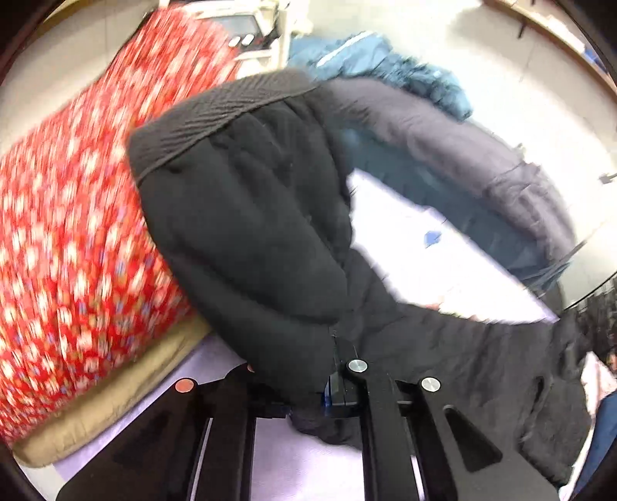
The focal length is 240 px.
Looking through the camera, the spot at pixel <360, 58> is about 77.2 centimetres away.
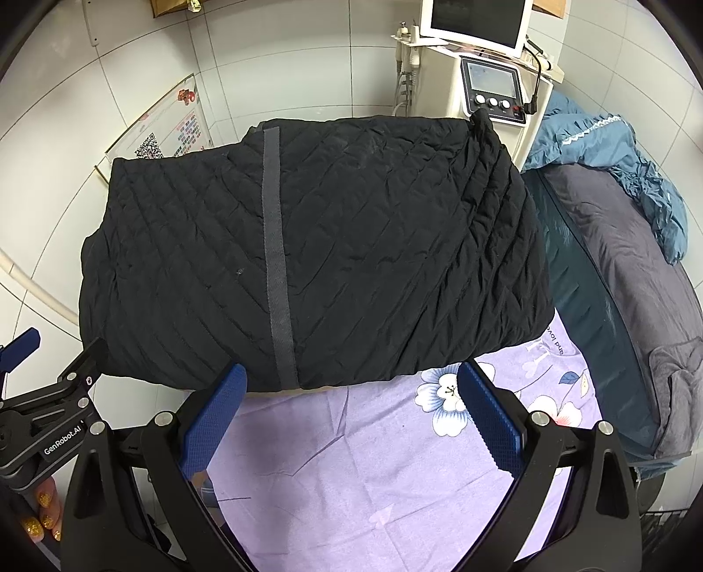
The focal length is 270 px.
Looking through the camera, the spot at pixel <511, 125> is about 57.1 centimetres away.
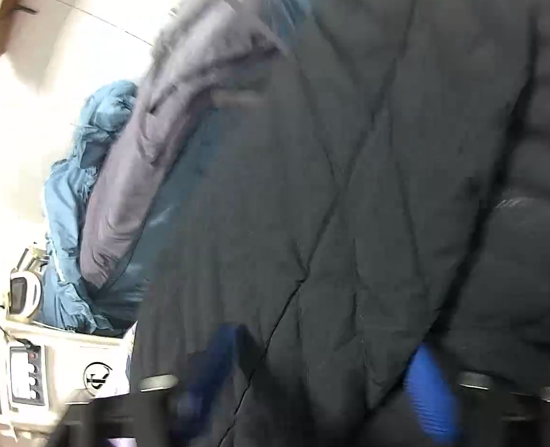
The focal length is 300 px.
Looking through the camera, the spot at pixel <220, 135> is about 54.9 centimetres away.
